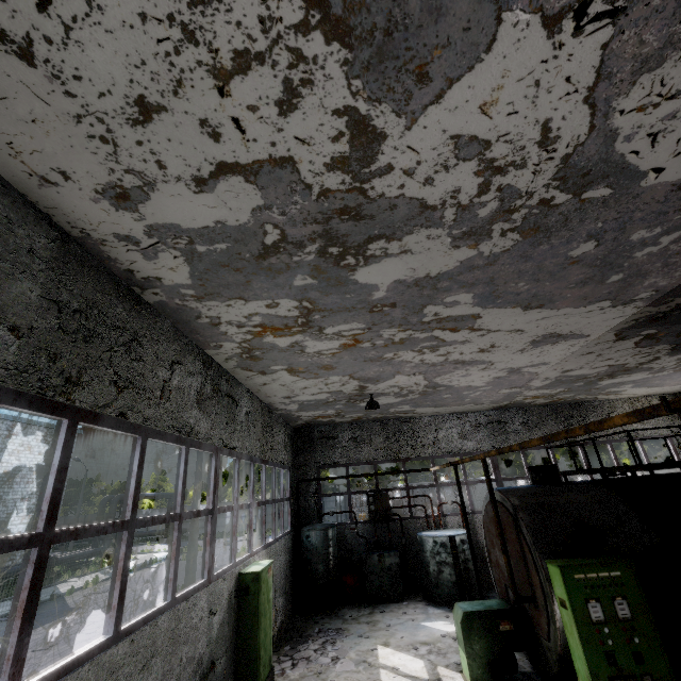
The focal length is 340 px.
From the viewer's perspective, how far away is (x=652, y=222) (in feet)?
14.7

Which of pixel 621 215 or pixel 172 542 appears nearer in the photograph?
pixel 621 215

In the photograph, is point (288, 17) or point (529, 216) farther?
point (529, 216)

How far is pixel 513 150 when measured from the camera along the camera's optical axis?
3301 millimetres

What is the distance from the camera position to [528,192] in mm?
3805

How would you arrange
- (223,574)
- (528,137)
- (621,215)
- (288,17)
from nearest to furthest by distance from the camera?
(288,17) → (528,137) → (621,215) → (223,574)

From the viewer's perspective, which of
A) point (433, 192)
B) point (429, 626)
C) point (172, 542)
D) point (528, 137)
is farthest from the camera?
point (429, 626)

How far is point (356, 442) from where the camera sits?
16.0m

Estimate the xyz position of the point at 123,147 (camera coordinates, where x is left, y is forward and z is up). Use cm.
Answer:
(188, 296, 168)

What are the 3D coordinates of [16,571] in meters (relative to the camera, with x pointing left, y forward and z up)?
(20.38, 21.42, -14.56)

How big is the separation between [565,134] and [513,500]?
759cm

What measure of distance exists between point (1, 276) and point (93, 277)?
1129 mm

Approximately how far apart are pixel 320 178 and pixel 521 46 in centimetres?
186

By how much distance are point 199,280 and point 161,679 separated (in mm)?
5528

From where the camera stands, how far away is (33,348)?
3.26m

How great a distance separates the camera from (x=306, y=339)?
23.0 ft

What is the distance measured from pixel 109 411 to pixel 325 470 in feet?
161

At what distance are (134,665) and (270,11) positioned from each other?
6781mm

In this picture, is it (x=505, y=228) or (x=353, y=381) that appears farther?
(x=353, y=381)

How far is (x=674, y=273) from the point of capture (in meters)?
5.74

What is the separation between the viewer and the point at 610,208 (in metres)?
4.14

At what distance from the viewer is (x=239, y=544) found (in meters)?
33.3

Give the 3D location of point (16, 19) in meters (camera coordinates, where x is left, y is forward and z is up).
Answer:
(2.04, 2.14, 2.02)
